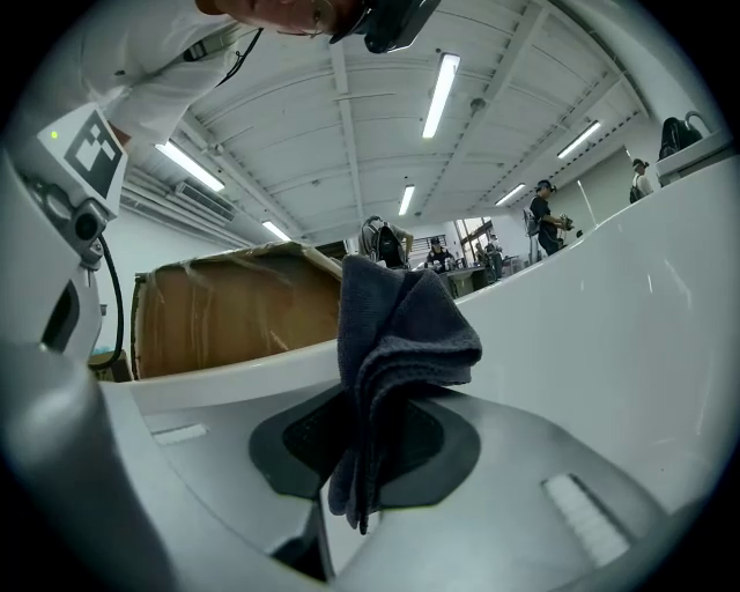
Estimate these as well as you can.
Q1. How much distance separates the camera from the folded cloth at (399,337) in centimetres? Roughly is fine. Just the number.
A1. 9

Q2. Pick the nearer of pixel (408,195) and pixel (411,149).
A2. pixel (411,149)

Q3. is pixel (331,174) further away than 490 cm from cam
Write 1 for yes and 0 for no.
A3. 0

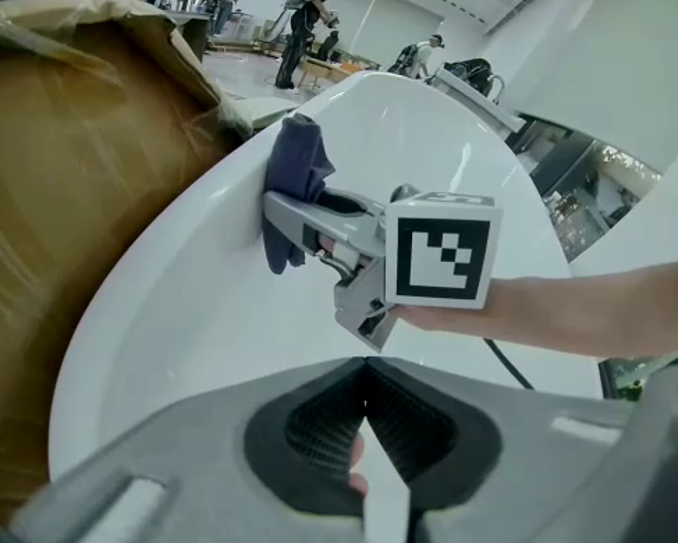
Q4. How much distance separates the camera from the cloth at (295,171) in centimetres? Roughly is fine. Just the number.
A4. 17

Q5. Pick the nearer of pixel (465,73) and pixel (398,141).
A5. pixel (398,141)

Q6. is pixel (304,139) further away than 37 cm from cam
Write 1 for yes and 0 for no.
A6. 0

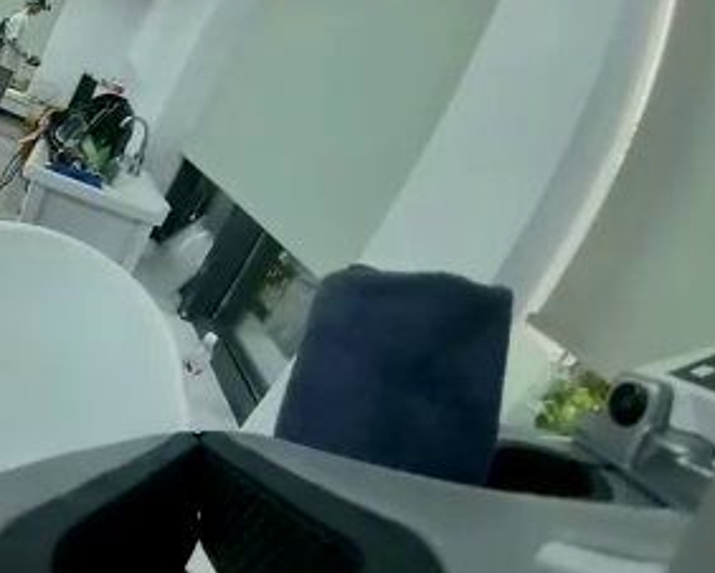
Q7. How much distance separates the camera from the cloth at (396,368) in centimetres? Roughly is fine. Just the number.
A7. 12

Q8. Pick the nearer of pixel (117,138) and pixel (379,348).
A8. pixel (379,348)

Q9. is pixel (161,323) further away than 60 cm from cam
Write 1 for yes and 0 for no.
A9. 1

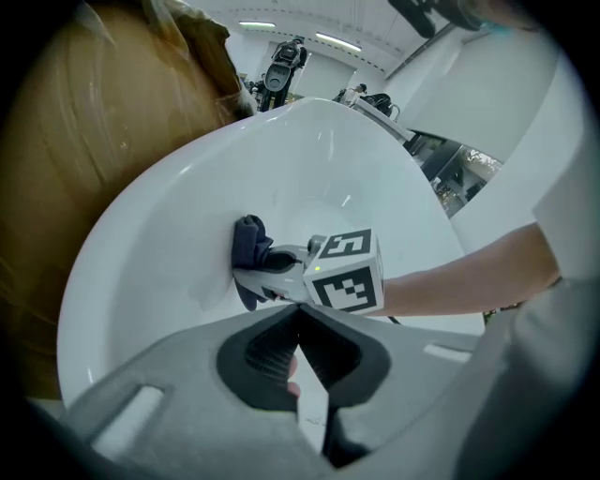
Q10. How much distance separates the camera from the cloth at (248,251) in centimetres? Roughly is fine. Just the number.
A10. 19

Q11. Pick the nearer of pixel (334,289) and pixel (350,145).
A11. pixel (334,289)

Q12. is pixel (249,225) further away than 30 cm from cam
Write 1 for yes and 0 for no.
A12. 0

